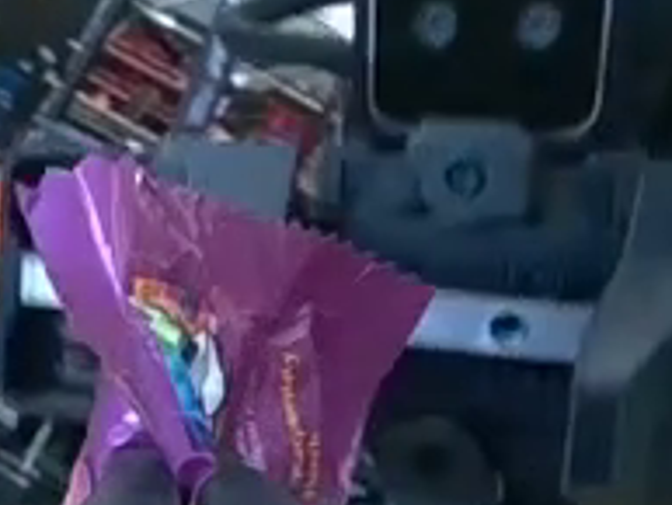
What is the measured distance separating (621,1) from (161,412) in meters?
0.153

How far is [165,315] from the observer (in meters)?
0.111

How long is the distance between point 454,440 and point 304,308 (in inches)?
4.30

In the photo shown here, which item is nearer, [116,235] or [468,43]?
[116,235]

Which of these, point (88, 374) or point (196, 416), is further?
point (88, 374)

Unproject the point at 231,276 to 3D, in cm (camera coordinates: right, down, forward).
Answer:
(-1.1, 0.3, 11.9)

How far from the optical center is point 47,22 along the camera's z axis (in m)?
5.337

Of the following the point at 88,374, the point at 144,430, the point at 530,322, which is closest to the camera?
the point at 144,430

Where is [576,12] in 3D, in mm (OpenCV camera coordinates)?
(43, -44, 227)

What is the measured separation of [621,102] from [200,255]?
0.137 m

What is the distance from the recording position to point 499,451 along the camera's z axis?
0.228 meters

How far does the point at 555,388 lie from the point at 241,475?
13.1 centimetres

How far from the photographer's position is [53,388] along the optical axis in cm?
23.6

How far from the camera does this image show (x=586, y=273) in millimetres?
217

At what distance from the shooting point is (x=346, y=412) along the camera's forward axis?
0.128 meters

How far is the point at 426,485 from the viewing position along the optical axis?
0.759ft

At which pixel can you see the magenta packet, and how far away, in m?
(318, 336), 0.126 m

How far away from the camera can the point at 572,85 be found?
230 millimetres
